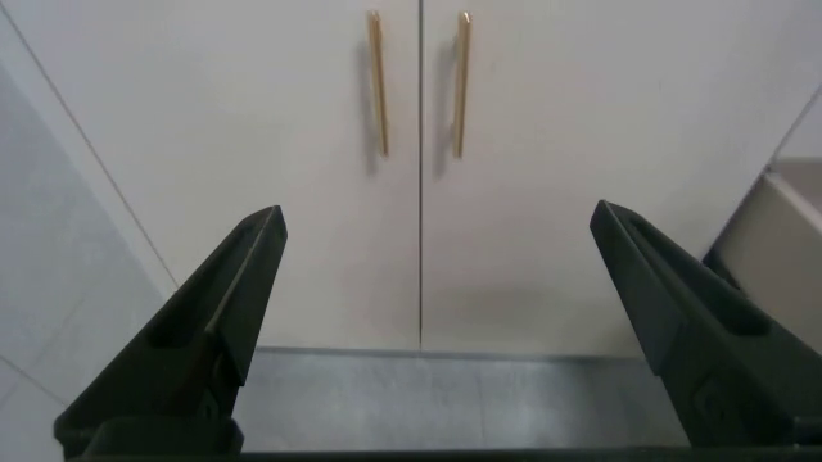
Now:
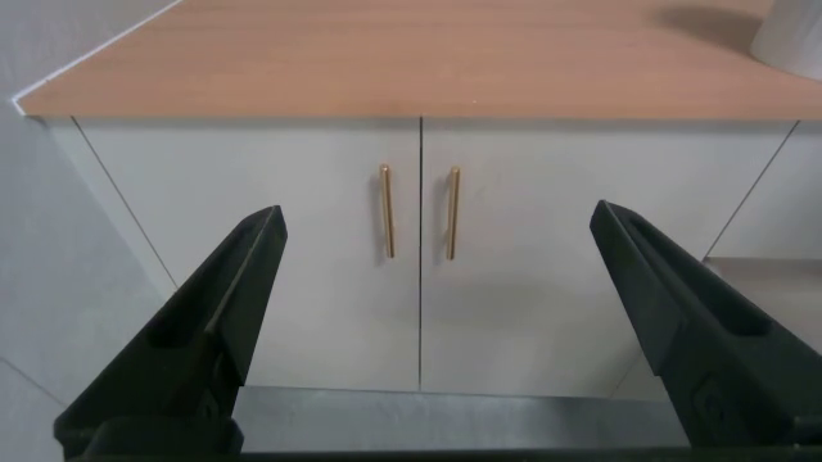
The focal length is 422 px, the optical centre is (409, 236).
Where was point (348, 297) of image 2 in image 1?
[336, 224]
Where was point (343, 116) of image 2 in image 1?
out of view
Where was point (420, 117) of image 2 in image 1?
out of view
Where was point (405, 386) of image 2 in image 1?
[403, 345]
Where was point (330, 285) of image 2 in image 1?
[314, 208]
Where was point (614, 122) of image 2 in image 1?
out of view
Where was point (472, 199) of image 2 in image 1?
[484, 71]
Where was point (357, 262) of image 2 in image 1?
[345, 173]
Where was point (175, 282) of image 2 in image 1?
[133, 211]
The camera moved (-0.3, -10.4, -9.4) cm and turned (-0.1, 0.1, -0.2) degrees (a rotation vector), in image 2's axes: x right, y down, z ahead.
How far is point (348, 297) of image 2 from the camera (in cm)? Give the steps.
Match in image 1: (336, 224)
Lens distortion: small
Corrected for the turn = (336, 224) rotated by (0.1, -0.1, 0.2) degrees = (335, 223)
Parallax in y = 223 − 297 = -74 px
Pixels from centre = 223 − 236 = -13 px
Depth = (focal length × move down − pixels from centre × move ahead) ÷ parallax = (422 × (-10.4) − (-13) × (-9.4)) ÷ (-74) = (-4388.8 − 122.2) ÷ (-74) = -4511 ÷ (-74) = 61.0 cm
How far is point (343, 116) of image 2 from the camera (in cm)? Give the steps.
Match in image 1: out of view, so can't triangulate
Estimated depth ≈ 39.7 cm
